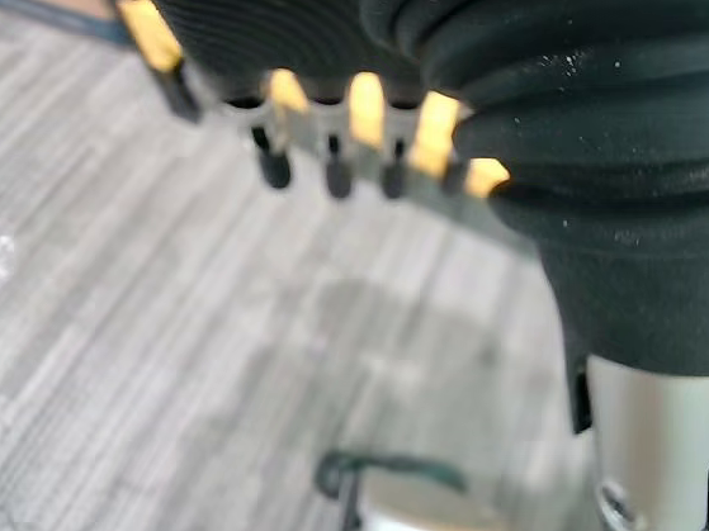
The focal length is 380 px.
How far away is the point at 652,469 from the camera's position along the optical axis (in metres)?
0.118

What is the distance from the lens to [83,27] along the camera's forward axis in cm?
66.0

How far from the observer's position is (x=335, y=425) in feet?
1.629

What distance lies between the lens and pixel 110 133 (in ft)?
1.974

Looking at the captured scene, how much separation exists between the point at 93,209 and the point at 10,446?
1.043 ft

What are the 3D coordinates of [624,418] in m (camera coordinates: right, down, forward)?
(0.077, 0.044, 0.110)

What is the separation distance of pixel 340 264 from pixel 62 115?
0.499 meters

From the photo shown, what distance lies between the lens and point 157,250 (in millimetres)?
547

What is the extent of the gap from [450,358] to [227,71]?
0.509 metres

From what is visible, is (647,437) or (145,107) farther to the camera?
(145,107)

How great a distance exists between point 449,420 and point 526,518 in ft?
0.487

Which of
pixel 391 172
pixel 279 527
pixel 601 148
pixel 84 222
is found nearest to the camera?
pixel 601 148

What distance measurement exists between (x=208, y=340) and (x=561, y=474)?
0.501 meters

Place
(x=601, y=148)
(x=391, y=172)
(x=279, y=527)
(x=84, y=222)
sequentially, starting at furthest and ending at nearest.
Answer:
(x=84, y=222)
(x=279, y=527)
(x=391, y=172)
(x=601, y=148)

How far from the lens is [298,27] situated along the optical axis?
0.083 meters

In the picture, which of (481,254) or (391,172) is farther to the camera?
(481,254)

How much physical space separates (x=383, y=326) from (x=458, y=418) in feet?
0.517

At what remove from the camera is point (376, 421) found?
0.504 meters

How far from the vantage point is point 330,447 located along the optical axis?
487mm

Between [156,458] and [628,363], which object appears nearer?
[628,363]

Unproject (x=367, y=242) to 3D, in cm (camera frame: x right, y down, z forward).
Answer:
(1.9, -3.5, 58.3)

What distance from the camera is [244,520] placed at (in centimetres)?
45.2

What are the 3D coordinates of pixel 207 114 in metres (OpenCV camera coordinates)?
(-0.240, -0.246, 0.628)
